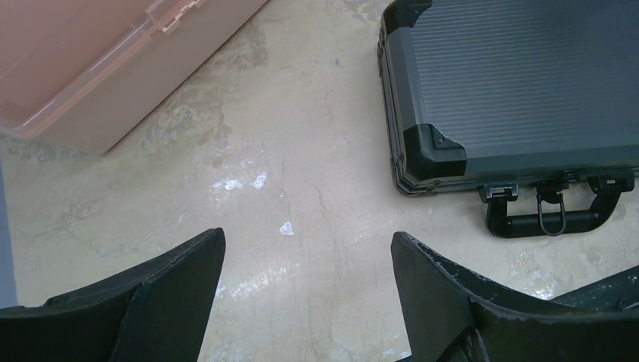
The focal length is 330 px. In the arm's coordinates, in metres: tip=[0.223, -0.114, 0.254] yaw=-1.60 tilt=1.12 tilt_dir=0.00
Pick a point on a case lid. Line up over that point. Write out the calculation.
Case lid: at (69, 39)
Going straight down, the gripper lands at: (329, 260)
Error right in the image: about -0.231 m
Error up in the image: about 0.188 m
Image right, in the arm's axes = (cos(yaw), sin(yaw)) = (cos(-1.60), sin(-1.60)) = (-0.029, -1.000)
Image up, in the arm's axes = (-sin(yaw), cos(yaw)) = (1.000, -0.029)
Move = error right * image right + error up * image up = -0.231 * (-0.029, -1.000) + 0.188 * (1.000, -0.029) = (0.195, 0.226) m
New position = tip + move = (0.223, -0.114) + (0.195, 0.226) = (0.418, 0.112) m
Distance to move = sqrt(0.195^2 + 0.226^2) = 0.298 m
Lined up before the move (within 0.02 m)? 0.298 >= 0.02, so no
